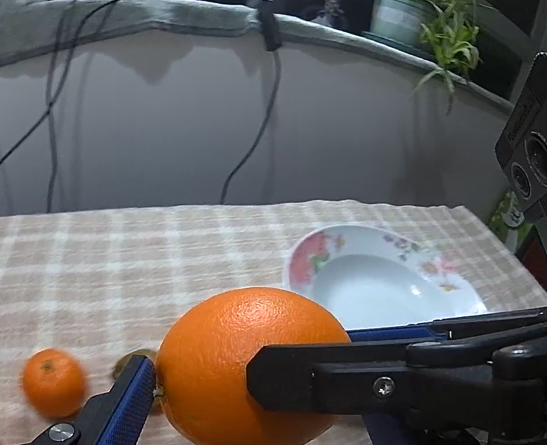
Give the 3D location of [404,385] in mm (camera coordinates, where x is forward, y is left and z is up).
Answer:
(66, -28, -33)

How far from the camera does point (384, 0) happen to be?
20.66 inches

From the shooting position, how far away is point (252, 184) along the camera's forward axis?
0.54m

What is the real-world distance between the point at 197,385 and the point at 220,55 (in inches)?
16.19

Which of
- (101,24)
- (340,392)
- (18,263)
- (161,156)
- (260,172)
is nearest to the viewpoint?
(340,392)

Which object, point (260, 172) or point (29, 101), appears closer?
point (29, 101)

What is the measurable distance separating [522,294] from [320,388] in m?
0.41

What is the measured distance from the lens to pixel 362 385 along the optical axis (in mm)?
72

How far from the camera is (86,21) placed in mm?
320

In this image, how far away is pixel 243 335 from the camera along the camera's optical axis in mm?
104

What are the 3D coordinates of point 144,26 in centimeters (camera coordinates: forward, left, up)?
(34.2, 14.0, 22.6)

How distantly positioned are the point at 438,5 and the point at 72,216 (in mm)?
608

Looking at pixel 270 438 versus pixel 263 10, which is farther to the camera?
pixel 263 10

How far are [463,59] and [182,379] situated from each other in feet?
1.61

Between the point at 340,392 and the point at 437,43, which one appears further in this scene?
the point at 437,43

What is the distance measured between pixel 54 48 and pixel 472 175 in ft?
2.63

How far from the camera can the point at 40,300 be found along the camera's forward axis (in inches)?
8.03

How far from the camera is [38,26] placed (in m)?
0.30

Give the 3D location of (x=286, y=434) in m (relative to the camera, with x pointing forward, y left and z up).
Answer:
(0.099, -0.005, -0.067)

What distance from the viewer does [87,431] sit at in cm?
6.7

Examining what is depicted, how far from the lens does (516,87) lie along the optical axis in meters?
1.56

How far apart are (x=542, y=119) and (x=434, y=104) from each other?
0.53 meters

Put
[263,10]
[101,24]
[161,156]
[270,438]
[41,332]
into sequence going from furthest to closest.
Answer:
[161,156] > [263,10] > [101,24] > [41,332] > [270,438]
